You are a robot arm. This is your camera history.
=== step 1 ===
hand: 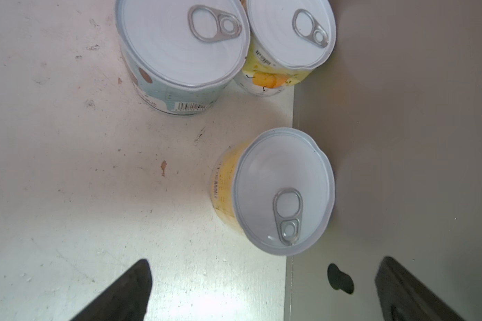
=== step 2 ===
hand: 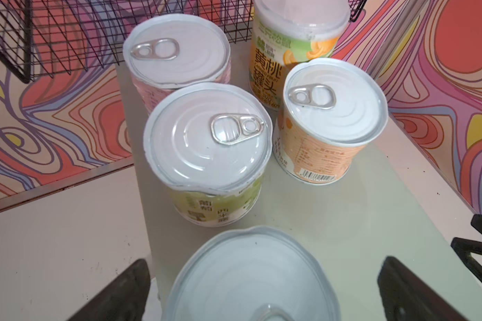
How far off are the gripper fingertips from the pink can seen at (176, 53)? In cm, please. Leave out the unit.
14.7
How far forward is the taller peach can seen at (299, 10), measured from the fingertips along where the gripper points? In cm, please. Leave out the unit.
12.8
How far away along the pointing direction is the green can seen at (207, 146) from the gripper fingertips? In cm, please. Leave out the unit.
5.9
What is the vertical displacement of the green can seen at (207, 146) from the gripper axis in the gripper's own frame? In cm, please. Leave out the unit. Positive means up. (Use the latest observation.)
+2.5
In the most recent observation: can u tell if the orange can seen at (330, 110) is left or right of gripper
right
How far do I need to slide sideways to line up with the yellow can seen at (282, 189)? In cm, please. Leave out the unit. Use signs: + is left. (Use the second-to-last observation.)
-1.4
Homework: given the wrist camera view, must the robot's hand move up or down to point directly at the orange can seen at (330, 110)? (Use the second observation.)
up
